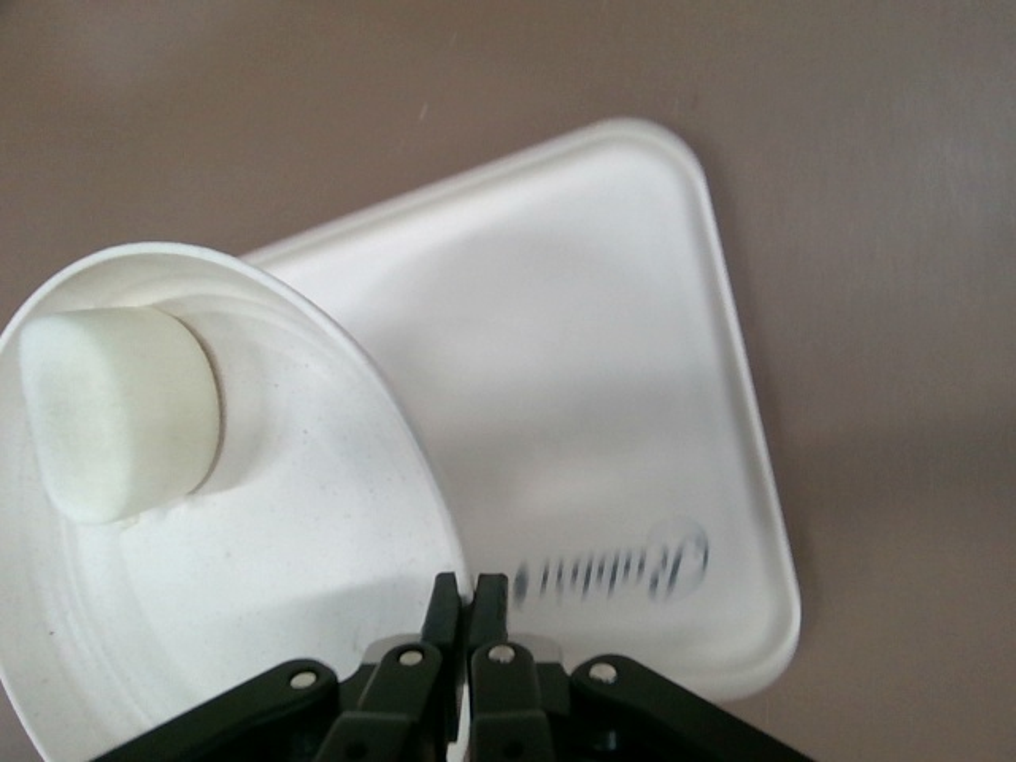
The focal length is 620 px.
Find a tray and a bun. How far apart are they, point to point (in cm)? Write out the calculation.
Tray: at (604, 396), depth ≈ 24.7 cm
Bun: at (113, 408), depth ≈ 16.1 cm
Offset across the image ≈ 14.2 cm
Depth offset = 24.7 - 16.1 = 8.6 cm
Total distance = √(offset across the image² + depth offset²) = √(14.2² + 8.6²) = 16.6 cm
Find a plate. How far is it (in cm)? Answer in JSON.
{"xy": [318, 523], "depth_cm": 16.9}
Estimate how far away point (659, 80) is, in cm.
23.0
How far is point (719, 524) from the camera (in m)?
0.24
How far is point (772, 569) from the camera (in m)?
0.23
